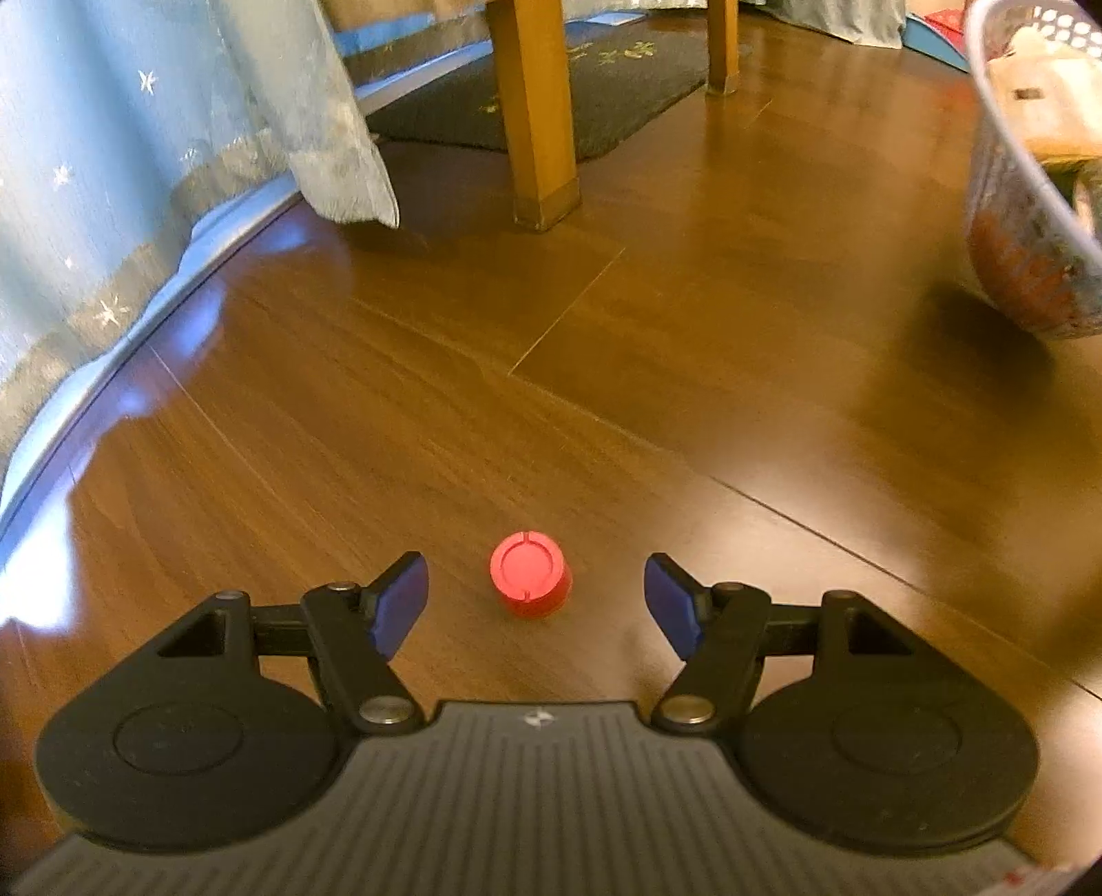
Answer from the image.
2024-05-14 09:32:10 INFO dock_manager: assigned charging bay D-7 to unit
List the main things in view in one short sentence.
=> There is a small red cylindrical object, a gripper, a curtain, wooden legs, a dark mat and a basket on or above a brown floor.
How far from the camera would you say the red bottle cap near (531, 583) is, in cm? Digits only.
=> 21.9
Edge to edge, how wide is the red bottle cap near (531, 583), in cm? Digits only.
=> 3.3
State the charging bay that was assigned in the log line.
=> Bay D-7
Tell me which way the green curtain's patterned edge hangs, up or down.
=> The curtain is actually light blue, not green, and its patterned edge hangs at the bottom.
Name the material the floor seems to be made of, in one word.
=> Wood
